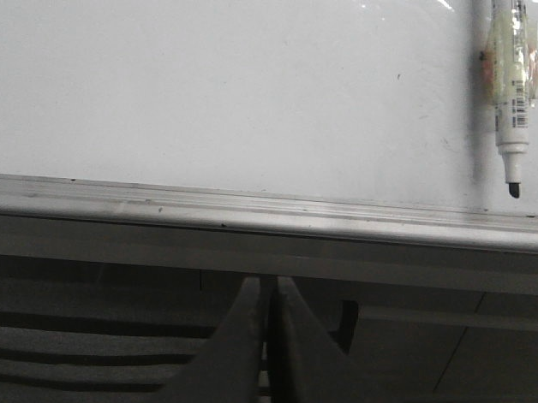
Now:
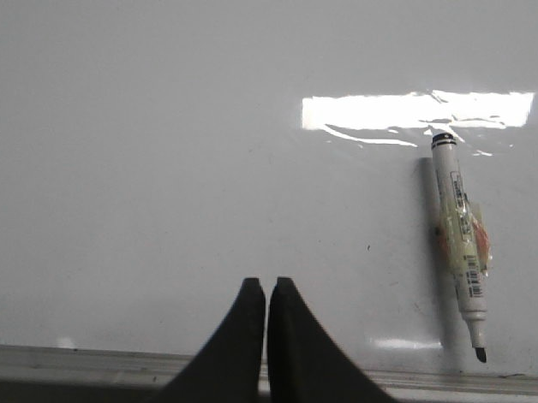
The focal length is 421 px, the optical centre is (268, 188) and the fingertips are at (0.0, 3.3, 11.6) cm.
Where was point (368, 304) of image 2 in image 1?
[392, 139]
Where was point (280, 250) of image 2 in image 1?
[295, 78]
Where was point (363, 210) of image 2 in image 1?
[396, 31]
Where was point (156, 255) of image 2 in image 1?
[154, 81]
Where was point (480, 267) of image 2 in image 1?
[529, 94]
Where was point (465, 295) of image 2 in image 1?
[507, 125]
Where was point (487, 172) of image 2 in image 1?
out of view
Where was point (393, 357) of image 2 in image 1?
[414, 194]
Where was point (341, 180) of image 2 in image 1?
out of view
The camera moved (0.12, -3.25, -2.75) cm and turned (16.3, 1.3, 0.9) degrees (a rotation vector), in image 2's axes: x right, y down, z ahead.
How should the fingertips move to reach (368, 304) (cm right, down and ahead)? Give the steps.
Match in image 1: (392, 139)
Lens distortion: small
Without the rotation = (392, 139) rotated by (-16.3, -1.3, -0.9) degrees = (383, 258)
Shift in y = 258 - 304 = -46 px
Pixels from centre = 258 - 188 = 70 px
Depth = (focal length * move down - pixels from centre * move ahead) / shift = (421 * (-3.25) - 70 * (-2.75)) / (-46) = (-1368.25 - (-192.5)) / (-46) = -1175.75 / (-46) = 25.6 cm
Right of the camera = (x - centre x) * depth / focal length = (368 - 268) * 25.6 / 421 = 6.1 cm
Down from the camera = (y - centre y) * depth / focal length = (304 - 188) * 25.6 / 421 = 7.1 cm
Offset = (right, down, depth) - fingertips = (6.1, 7.1, 25.6) - (0.0, 3.3, 11.6) = (6.1, 3.8, 14.0) cm
Is that point where the fingertips would close? no
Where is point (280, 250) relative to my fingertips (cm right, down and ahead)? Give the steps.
Match in image 1: (295, 78)
Lens distortion: small
Without the rotation = (295, 78) rotated by (-16.3, -1.3, -0.9) degrees = (284, 200)
Shift in y = 200 - 250 = -50 px
Pixels from centre = 200 - 188 = 12 px
Depth = (focal length * move down - pixels from centre * move ahead) / shift = (421 * (-3.25) - 12 * (-2.75)) / (-50) = (-1368.25 - (-33)) / (-50) = -1335.25 / (-50) = 26.7 cm
Right of the camera = (x - centre x) * depth / focal length = (280 - 268) * 26.7 / 421 = 0.8 cm
Down from the camera = (y - centre y) * depth / focal length = (250 - 188) * 26.7 / 421 = 3.9 cm
Offset = (right, down, depth) - fingertips = (0.8, 3.9, 26.7) - (0.0, 3.3, 11.6) = (0.8, 0.6, 15.1) cm
Is that point where the fingertips would close? no
